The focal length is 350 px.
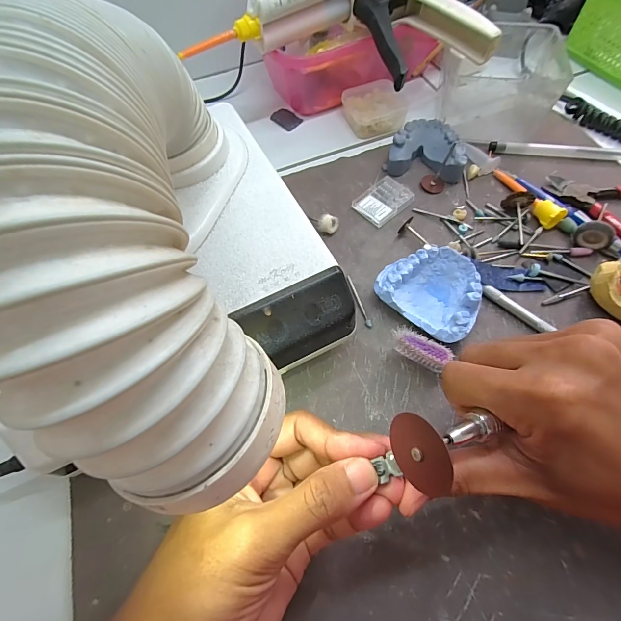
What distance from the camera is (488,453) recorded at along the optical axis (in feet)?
0.518

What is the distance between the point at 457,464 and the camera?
0.503ft

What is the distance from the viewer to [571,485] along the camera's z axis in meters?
0.141

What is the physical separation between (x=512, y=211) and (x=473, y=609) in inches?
10.73

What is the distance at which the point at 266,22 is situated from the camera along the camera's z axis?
0.937ft

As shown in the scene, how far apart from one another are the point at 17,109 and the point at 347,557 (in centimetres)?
22.9

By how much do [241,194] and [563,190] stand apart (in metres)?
0.269

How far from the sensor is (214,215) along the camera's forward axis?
0.218 m

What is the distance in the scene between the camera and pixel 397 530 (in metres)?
0.196

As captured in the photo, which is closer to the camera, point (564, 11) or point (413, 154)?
point (413, 154)

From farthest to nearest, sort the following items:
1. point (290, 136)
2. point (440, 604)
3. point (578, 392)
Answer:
point (290, 136) → point (440, 604) → point (578, 392)

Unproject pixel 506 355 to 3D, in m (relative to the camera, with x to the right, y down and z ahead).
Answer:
(0.092, 0.021, 0.162)

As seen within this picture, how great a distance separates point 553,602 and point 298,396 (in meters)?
0.171

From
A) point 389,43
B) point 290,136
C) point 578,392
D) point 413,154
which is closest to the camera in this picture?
point 578,392

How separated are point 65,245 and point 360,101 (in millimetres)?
360

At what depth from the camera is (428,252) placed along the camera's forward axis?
0.244 m

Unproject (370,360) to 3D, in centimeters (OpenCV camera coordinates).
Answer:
(4.2, 3.5, 24.1)

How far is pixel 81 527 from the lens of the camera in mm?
204

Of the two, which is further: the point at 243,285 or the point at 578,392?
the point at 243,285

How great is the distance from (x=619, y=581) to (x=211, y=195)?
31.3cm

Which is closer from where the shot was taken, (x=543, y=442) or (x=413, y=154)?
(x=543, y=442)

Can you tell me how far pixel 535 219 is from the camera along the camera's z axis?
11.17 inches

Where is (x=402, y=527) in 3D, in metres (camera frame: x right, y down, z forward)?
(0.052, 0.123, 0.197)
